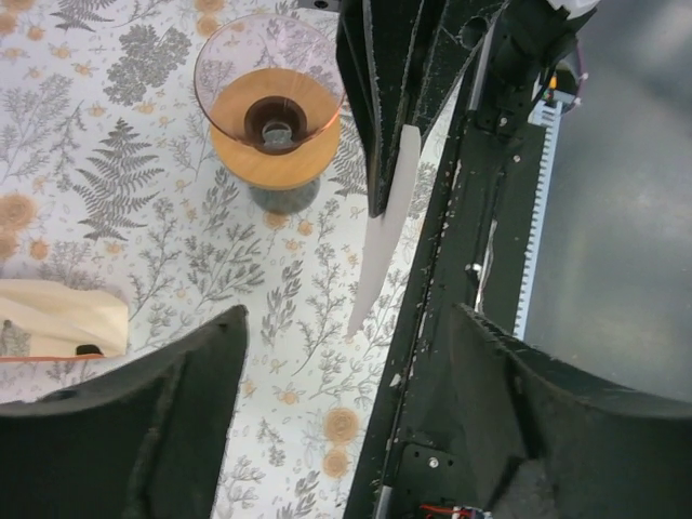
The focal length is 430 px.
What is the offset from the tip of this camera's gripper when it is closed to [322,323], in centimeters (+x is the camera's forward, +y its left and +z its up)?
(35.1, 3.3, -5.5)

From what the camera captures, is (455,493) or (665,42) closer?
(455,493)

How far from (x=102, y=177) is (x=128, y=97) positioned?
0.362 ft

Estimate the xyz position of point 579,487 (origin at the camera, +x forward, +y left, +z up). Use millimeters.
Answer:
(67, -36, -36)

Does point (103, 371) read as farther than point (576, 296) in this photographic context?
No

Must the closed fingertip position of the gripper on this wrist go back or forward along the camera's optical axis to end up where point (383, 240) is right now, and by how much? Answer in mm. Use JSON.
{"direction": "forward", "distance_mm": 38}

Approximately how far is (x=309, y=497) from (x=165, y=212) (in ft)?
1.20

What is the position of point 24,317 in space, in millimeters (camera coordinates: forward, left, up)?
(413, 324, -56)

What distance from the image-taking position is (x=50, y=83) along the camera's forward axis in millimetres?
524

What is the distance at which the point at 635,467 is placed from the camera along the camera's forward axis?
5.5cm

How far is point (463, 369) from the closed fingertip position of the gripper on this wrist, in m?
0.04

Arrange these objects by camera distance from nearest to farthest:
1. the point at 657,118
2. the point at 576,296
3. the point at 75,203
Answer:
the point at 75,203, the point at 576,296, the point at 657,118

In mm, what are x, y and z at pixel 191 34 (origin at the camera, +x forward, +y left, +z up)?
(558, 214, 302)

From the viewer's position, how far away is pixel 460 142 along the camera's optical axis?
569 mm

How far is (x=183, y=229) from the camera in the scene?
1.655 ft

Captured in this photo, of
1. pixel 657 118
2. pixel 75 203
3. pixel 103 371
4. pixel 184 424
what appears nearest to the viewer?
pixel 184 424

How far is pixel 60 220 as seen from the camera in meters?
0.49

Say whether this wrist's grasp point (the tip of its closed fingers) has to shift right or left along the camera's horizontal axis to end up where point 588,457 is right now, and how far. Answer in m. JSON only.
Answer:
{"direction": "right", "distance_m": 0.037}

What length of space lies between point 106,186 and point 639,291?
0.68 meters

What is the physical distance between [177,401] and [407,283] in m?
0.44

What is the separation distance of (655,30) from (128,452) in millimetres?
849

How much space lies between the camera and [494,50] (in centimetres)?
59.0

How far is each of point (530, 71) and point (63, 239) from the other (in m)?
0.61

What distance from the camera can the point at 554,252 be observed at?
54.7 centimetres

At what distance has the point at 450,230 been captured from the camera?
538mm

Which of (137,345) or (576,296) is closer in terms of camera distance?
(137,345)

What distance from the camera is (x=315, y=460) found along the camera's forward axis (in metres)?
0.47
